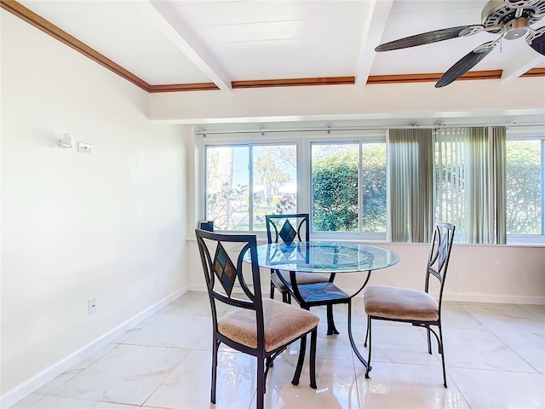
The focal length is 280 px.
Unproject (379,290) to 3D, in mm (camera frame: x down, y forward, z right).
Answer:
(666, 2180, 824)

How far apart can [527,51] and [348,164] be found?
6.27ft

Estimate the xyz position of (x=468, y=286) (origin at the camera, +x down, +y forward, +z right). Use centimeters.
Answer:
(97, 335, 232)

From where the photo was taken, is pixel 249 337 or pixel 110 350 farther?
pixel 110 350

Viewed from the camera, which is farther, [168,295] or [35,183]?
[168,295]

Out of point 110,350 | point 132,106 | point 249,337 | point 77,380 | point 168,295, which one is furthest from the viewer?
point 168,295

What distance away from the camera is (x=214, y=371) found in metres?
1.70

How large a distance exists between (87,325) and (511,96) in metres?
4.07

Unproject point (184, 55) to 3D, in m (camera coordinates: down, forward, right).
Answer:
(-1.21, 2.29, -0.71)

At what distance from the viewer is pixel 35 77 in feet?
5.82

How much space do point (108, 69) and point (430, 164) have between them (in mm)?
3435

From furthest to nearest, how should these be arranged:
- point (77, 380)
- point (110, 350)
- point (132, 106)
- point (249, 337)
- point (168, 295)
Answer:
1. point (168, 295)
2. point (132, 106)
3. point (110, 350)
4. point (77, 380)
5. point (249, 337)

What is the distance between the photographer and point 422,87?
2631 mm

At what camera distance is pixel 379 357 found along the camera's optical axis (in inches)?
85.1

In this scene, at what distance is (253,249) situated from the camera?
4.80 ft

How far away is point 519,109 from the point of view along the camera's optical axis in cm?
255

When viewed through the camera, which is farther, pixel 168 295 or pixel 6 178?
pixel 168 295

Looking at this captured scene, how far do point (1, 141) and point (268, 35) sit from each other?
176cm

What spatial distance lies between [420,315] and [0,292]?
2535 mm

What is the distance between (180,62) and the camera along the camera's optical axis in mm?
2404

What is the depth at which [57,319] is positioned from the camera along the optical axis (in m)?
1.95

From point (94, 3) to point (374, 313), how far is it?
8.56 feet

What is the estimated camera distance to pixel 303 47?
2.14 m
